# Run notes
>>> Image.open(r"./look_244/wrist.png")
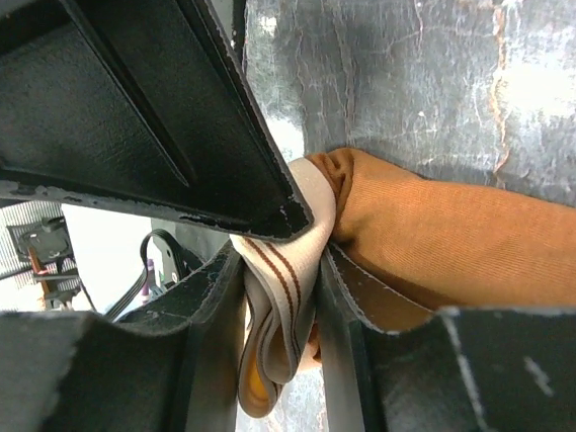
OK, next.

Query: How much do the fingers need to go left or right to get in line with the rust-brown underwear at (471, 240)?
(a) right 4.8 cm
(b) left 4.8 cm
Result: (a) right 4.8 cm
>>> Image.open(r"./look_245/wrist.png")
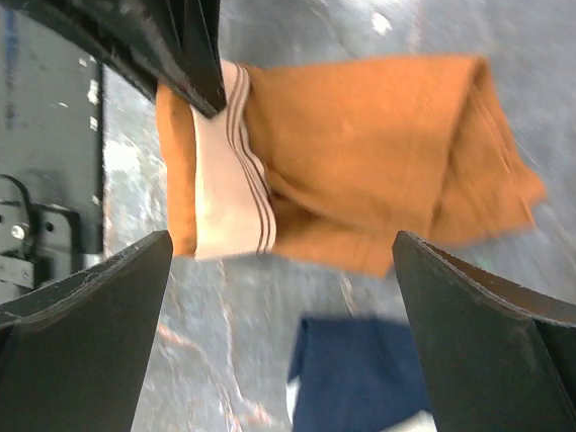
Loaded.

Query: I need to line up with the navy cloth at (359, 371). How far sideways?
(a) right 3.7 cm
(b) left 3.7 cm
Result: (a) right 3.7 cm
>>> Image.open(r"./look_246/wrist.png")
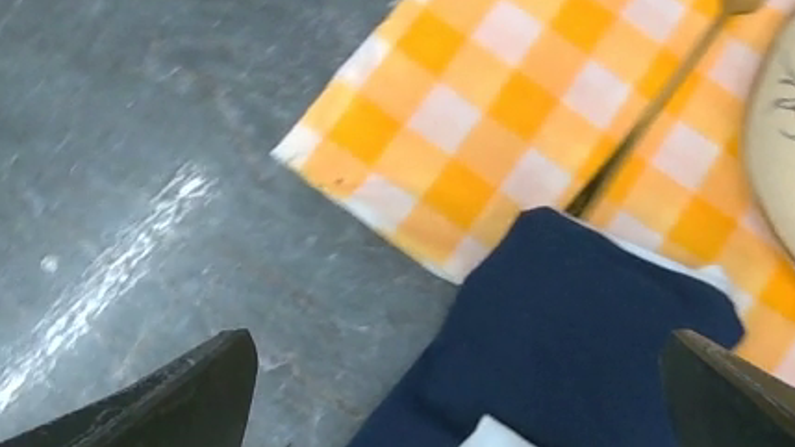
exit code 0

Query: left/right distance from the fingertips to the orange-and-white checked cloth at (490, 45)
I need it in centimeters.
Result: right 1.4 cm
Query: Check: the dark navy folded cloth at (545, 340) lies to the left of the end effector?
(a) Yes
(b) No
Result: (b) No
